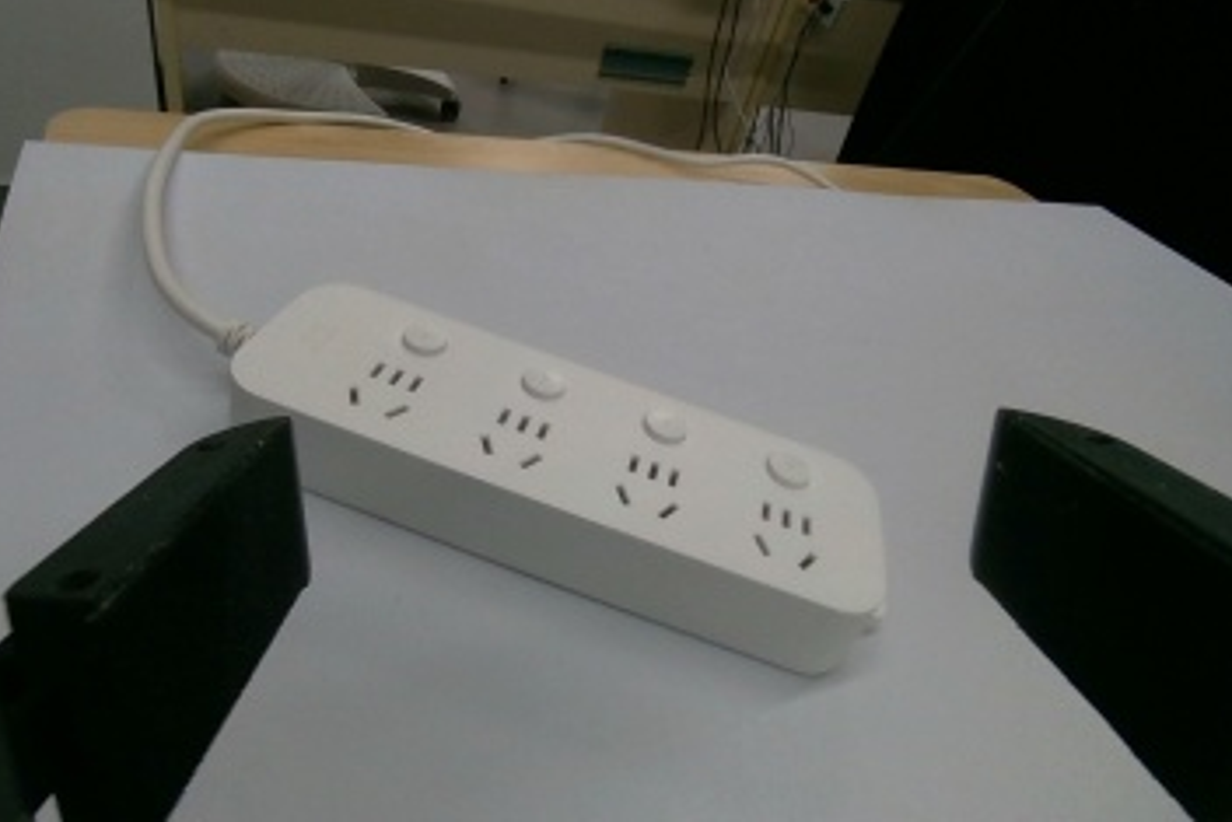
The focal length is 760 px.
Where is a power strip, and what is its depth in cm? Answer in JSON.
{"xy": [698, 519], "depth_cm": 21.8}
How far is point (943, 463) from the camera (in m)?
0.322
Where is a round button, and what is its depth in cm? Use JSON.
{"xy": [789, 470], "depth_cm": 24.1}
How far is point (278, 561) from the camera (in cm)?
9.1
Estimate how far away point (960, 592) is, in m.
0.263
